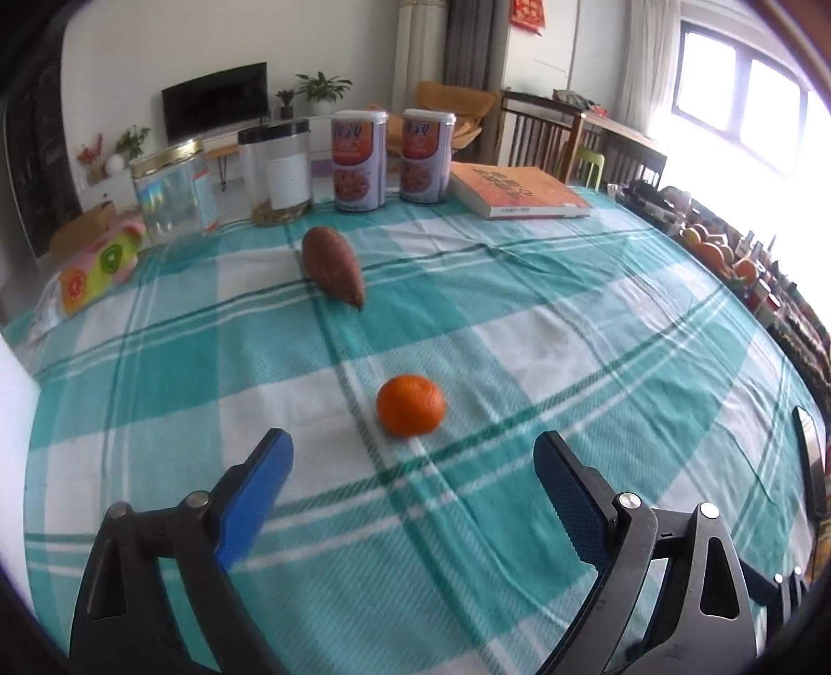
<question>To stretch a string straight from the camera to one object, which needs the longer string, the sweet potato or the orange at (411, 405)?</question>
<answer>The sweet potato</answer>
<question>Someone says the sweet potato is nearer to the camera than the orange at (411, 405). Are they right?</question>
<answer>No</answer>
